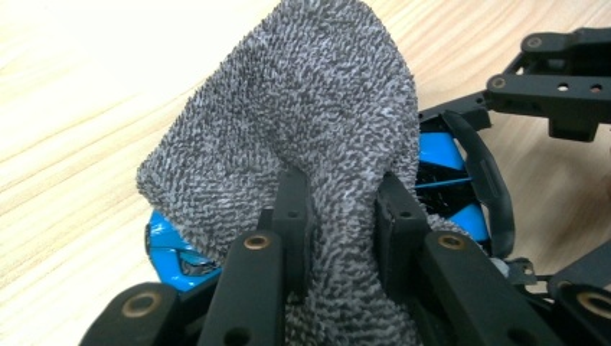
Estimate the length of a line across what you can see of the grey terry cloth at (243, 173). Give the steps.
True size ~ 9.3 cm
Opposite edges: (137, 174), (415, 172)
Size in pixels = sqrt((415 - 137)**2 + (174 - 172)**2) = 278 px
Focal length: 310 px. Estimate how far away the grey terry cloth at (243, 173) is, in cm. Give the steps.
Distance = focal length * true size / size in pixels = 310 * 9.3 / 278 = 10.4 cm
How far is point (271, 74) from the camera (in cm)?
9.7
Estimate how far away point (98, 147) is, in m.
0.16
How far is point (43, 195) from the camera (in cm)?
14.4
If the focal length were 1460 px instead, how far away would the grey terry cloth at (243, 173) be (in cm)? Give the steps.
Distance = focal length * true size / size in pixels = 1460 * 9.3 / 278 = 48.8 cm
